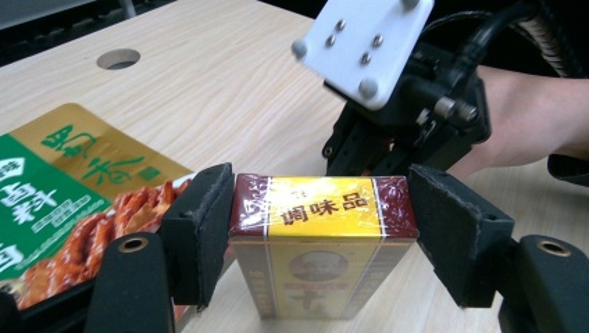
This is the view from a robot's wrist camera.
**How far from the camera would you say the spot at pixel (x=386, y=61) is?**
Depth: 10.8 centimeters.

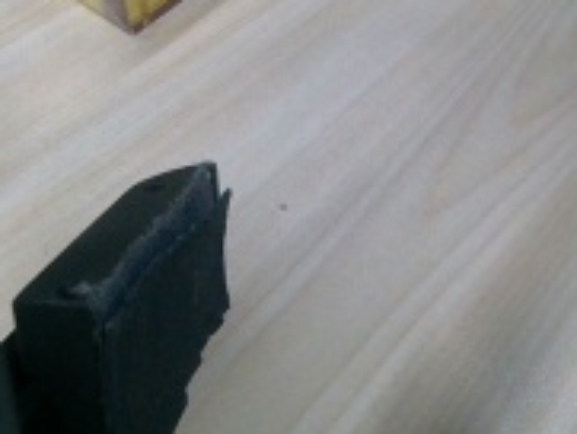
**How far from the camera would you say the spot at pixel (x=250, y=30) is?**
Depth: 20.6 centimeters.

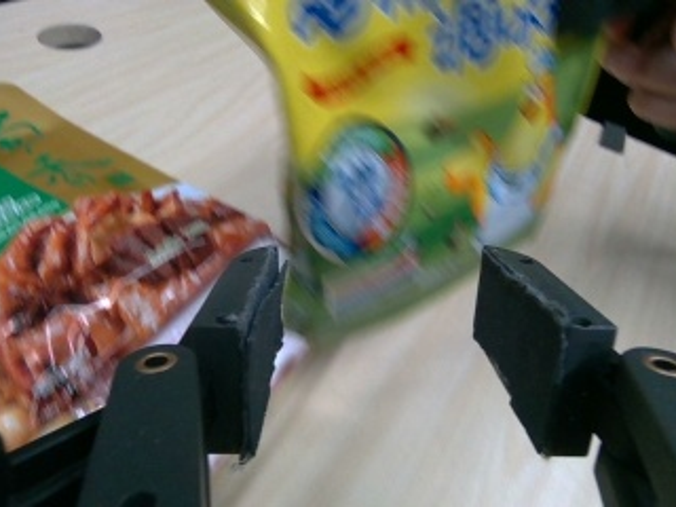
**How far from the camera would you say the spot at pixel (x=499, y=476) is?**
Depth: 20.1 centimeters.

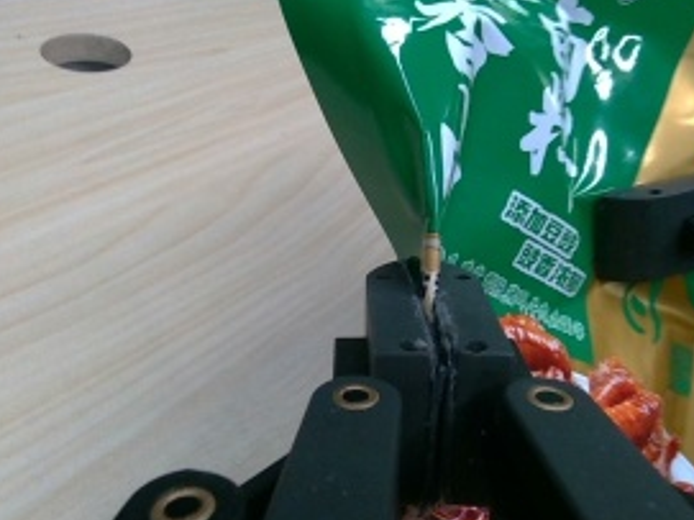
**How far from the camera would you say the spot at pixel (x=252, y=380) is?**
Depth: 20.3 centimeters.

